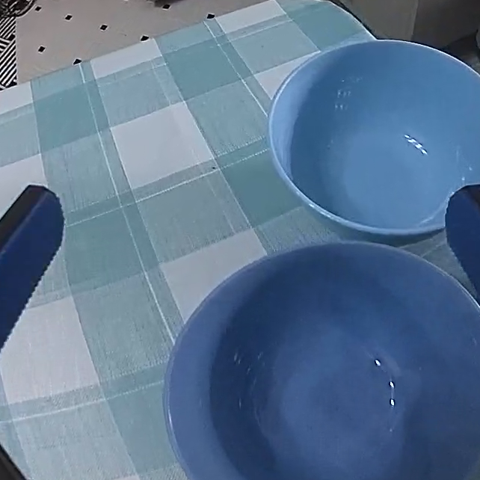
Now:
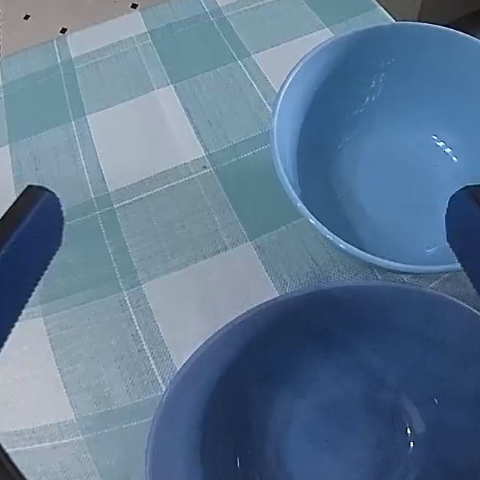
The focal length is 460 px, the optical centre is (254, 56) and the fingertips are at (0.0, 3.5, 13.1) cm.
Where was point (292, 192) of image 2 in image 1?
[292, 184]
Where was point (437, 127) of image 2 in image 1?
[411, 128]
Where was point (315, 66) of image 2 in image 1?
[303, 77]
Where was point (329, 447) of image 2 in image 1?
[319, 395]
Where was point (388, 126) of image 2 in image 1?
[370, 128]
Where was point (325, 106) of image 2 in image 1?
[313, 110]
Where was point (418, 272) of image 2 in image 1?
[397, 235]
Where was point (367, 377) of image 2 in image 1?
[351, 331]
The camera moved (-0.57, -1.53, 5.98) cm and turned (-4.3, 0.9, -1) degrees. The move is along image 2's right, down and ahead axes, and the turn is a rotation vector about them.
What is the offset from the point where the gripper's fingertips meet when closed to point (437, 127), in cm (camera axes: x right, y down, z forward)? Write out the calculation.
In image 1: (411, 128)
Lens distortion: too large to triangulate
Depth ≈ 29.9 cm
Right of the camera ≈ 12.7 cm
Down from the camera ≈ 5.0 cm
From the fingertips = (right, down, depth) - fingertips = (12.7, 5.0, 29.9) - (0.0, 3.5, 13.1) = (12.7, 1.5, 16.8) cm
Between the fingers? no
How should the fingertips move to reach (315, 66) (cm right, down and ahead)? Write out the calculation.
In image 1: (303, 77)
Lens distortion: small
Without the rotation = (303, 77) rotated by (4.3, -0.9, 1) degrees = (296, 43)
Disparity in y = 43 - 66 = -23 px
Pixels from centre = 43 - 56 = -13 px
Depth = (focal length × move down - pixels from centre × move ahead) / disparity = (460 × (-1.53) - (-13) × 5.98) / (-23) = (-703.8 - (-77.74)) / (-23) = -626.06 / (-23) = 27.2 cm
Right of the camera = (x - centre x) × depth / focal length = (315 - 254) × 27.2 / 460 = 3.6 cm
Down from the camera = (y - centre y) × depth / focal length = (66 - 56) × 27.2 / 460 = 0.6 cm
From the fingertips = (right, down, depth) - fingertips = (3.6, 0.6, 27.2) - (0.0, 3.5, 13.1) = (3.6, -2.9, 14.1) cm
Between the fingers? no
